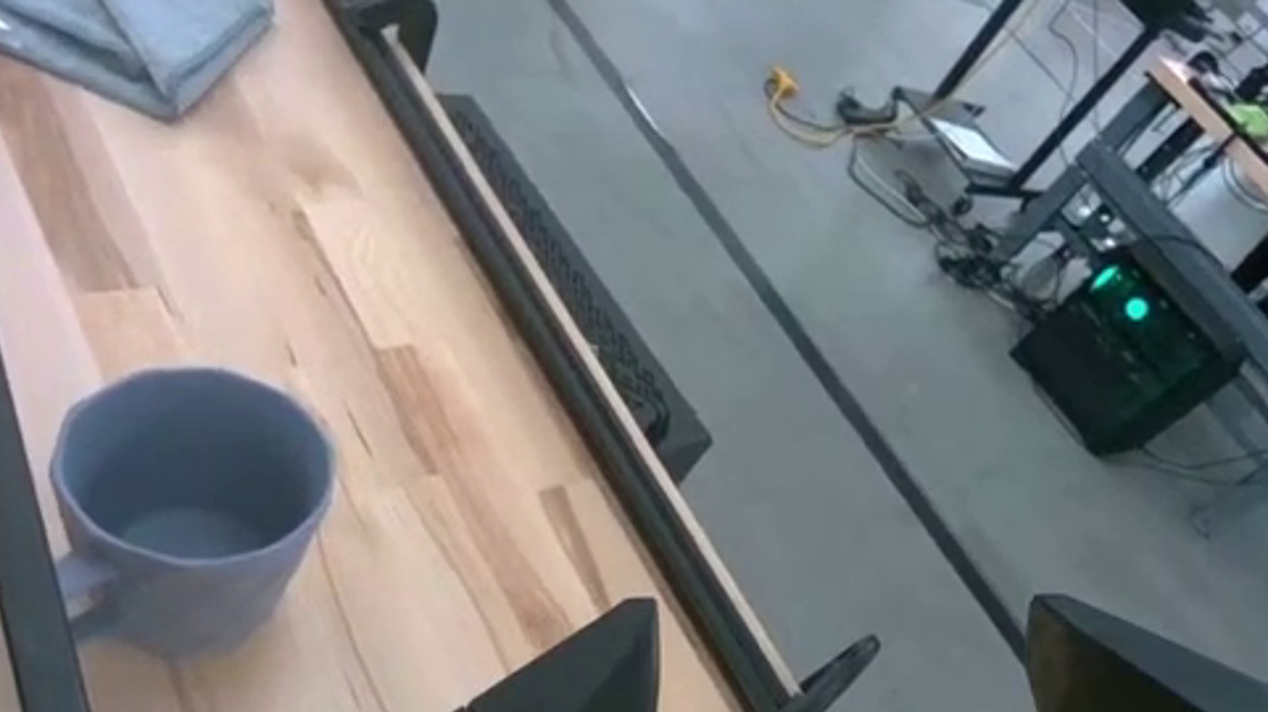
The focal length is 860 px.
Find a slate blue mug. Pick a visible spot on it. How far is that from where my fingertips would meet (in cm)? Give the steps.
Where the fingertips would meet: at (844, 625), depth ≈ 10.9 cm
Slate blue mug: at (193, 475), depth ≈ 35.8 cm
Ahead = object depth − fingertip depth = 35.8 − 10.9 = 24.9 cm
Right of the fingertips ≈ -25.0 cm
Down from the fingertips ≈ -2.0 cm
Straight-line distance = √(ahead² + right² + down²) = √(24.9² + (-25.0)² + (-2.0)²) = 35.3 cm
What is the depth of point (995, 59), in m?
3.88
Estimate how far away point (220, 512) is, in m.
0.38
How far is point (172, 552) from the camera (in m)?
0.37
